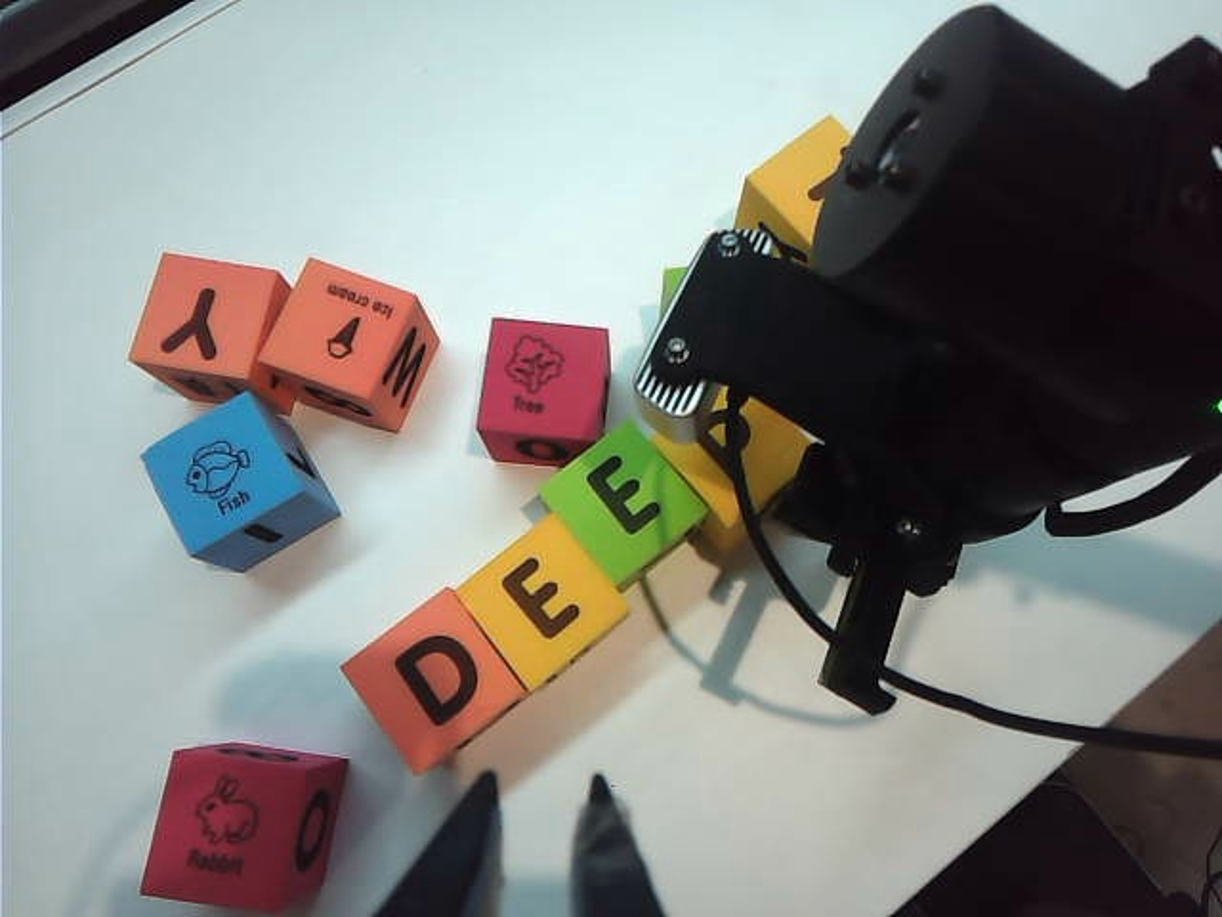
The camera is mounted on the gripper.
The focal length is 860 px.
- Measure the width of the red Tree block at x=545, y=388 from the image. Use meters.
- I'd estimate 0.052 m.
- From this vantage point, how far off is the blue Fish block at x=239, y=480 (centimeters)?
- Roughly 34.9 cm from the viewpoint.
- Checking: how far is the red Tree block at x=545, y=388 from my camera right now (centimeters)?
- That's 36.0 cm.
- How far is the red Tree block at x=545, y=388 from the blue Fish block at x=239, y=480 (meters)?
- Somewhere around 0.128 m.
